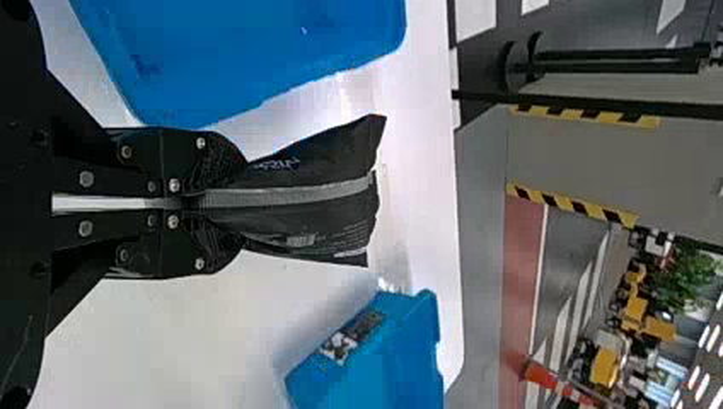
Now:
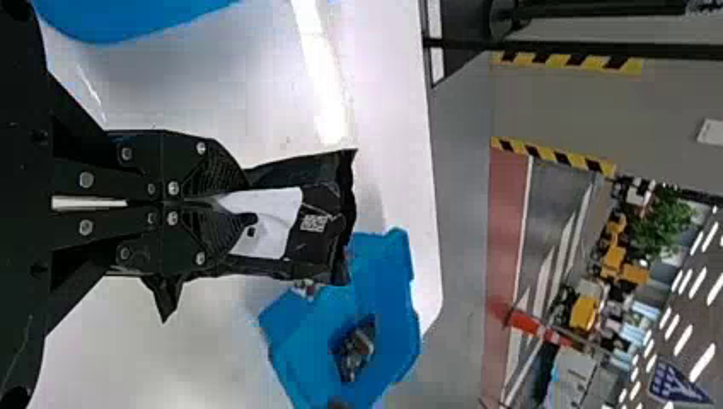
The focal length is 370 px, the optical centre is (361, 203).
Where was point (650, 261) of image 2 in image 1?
[674, 314]
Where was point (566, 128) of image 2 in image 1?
[583, 178]
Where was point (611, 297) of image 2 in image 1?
[633, 352]
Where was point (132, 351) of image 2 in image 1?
out of view
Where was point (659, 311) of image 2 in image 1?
[686, 368]
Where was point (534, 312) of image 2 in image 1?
[551, 365]
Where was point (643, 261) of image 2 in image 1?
[666, 314]
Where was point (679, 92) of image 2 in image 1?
[697, 147]
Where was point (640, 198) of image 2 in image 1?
[659, 248]
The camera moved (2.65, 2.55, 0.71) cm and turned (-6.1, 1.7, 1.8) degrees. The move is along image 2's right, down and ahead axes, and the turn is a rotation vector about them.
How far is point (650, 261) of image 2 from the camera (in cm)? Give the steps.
Match in image 1: (674, 314)
Lens distortion: small
With the camera's turn undone = (674, 314) rotated by (6.1, -1.7, -1.8) degrees = (651, 261)
Shift in x = 651 - 650 = 1 px, too small to triangulate
Depth by eye ≈ 864.3 cm
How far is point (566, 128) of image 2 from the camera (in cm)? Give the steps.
Match in image 1: (583, 178)
Lens distortion: small
With the camera's turn undone = (583, 178) rotated by (6.1, -1.7, -1.8) degrees = (570, 132)
Shift in x = 570 - 566 = 4 px, too small to triangulate
Depth by eye ≈ 226.8 cm
